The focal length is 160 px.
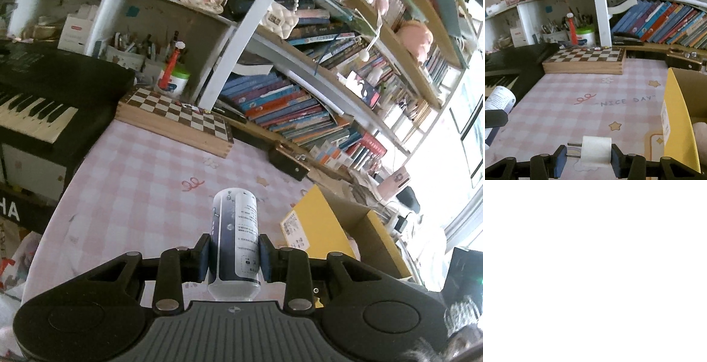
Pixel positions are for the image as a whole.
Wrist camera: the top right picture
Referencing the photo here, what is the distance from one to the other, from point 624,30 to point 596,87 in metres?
0.329

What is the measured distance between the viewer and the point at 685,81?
0.265 m

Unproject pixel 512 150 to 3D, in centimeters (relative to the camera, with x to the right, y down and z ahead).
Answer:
(-17.8, 12.5, 28.3)

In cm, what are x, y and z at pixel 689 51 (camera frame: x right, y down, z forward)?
(37.9, -16.9, 55.3)

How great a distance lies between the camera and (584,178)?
0.227 m

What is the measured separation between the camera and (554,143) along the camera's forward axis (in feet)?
0.963

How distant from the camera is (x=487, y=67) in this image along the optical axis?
2.166 ft

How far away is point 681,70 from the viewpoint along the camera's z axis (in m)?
0.258

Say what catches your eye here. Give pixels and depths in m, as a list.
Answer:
- white plug [596, 152]: 0.119 m
- yellow box [676, 116]: 0.208 m

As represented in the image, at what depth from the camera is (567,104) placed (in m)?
0.397

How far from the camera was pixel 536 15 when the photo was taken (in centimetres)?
77.1

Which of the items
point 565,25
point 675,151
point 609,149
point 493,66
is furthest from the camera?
point 565,25

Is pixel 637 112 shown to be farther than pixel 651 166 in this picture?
Yes

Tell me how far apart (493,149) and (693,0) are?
31.77 inches

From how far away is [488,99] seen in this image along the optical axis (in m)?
0.148

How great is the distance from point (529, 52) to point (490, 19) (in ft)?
1.846

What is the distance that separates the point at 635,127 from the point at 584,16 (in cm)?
66.5

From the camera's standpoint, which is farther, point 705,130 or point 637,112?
point 637,112
